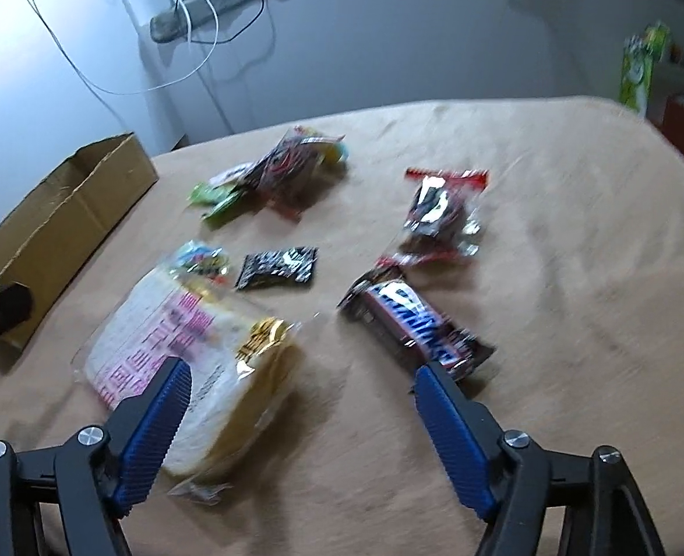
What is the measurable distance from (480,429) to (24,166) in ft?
2.082

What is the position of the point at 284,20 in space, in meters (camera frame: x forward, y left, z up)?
(0.589, 0.101, 0.527)

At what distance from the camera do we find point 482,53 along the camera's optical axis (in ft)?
1.961

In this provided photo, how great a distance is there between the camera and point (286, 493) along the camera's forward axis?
133 millimetres

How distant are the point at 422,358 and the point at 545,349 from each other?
0.215 feet

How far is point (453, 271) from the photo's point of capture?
0.197 meters

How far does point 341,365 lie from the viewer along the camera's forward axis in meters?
0.173

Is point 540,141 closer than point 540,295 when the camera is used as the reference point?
No

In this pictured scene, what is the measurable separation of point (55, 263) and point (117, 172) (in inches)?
4.48

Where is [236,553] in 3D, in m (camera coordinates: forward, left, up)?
(0.116, 0.041, -0.119)

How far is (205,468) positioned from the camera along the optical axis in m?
0.119

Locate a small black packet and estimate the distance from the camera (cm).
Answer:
(278, 268), 21.6 cm

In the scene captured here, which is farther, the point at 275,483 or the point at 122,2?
the point at 122,2

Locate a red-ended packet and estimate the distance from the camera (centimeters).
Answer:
[443,210], 19.2 centimeters

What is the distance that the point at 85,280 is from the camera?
0.266 metres

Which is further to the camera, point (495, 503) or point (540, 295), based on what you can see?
point (540, 295)

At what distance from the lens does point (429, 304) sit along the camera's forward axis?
0.165 metres

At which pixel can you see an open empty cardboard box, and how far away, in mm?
(63, 217), 249 mm

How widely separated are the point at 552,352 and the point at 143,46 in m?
0.922

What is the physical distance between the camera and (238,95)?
730 mm
